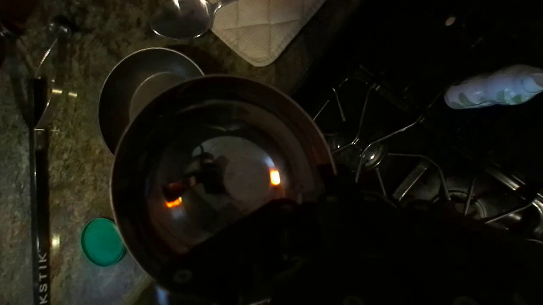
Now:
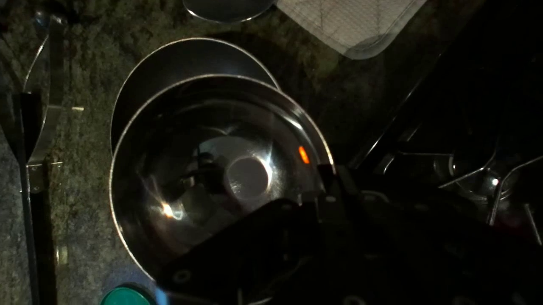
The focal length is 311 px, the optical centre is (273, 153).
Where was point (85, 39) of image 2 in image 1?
[83, 43]
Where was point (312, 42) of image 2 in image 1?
[233, 55]
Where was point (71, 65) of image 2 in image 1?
[71, 61]
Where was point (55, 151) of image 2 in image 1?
[55, 121]
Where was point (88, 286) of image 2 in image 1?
[74, 219]
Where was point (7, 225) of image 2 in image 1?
[14, 176]
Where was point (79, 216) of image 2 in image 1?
[70, 168]
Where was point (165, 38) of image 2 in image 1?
[139, 46]
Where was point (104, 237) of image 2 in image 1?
[88, 183]
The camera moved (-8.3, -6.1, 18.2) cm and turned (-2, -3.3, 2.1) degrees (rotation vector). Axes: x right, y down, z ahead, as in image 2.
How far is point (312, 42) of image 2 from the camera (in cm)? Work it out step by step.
Match in image 1: (233, 55)
Lens distortion: small
Corrected for the turn = (233, 55) rotated by (2, 3.3, -2.1) degrees = (247, 45)
Parallax in x = 247 - 312 = -65 px
Pixels from centre = 247 - 273 = -26 px
Depth = (focal length × move right - pixels from centre × move ahead) / parallax = (311 × (-8.3) - (-26) × 18.2) / (-65) = (-2581.3 - (-473.2)) / (-65) = -2108.1 / (-65) = 32.4 cm
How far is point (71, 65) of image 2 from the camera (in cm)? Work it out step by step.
Match in image 1: (71, 61)
Lens distortion: small
Corrected for the turn = (71, 61) rotated by (2, 3.3, -2.1) degrees = (90, 60)
Parallax in x = 90 - 71 = 19 px
Pixels from centre = 90 - 273 = -183 px
Depth = (focal length × move right - pixels from centre × move ahead) / parallax = (311 × (-8.3) - (-183) × 18.2) / 19 = (-2581.3 - (-3330.6)) / 19 = 749.3 / 19 = 39.4 cm
